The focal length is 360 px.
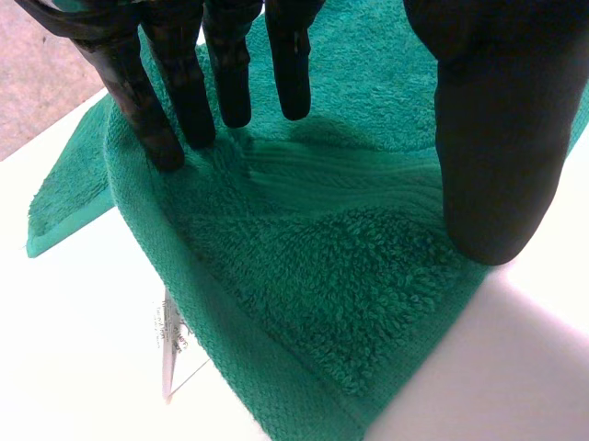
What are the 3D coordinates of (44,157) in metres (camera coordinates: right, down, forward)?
(-0.316, -0.084, 0.451)

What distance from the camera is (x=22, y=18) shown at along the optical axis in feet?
1.743

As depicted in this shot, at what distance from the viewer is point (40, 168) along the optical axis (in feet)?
1.379

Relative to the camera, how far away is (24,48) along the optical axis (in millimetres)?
546

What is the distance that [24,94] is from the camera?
56.7 cm

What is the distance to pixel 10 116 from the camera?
1.868 ft

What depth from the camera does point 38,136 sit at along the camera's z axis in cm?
59.6

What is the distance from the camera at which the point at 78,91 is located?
60.2 centimetres

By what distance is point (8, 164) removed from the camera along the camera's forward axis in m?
0.533

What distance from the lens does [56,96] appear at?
1.933 feet
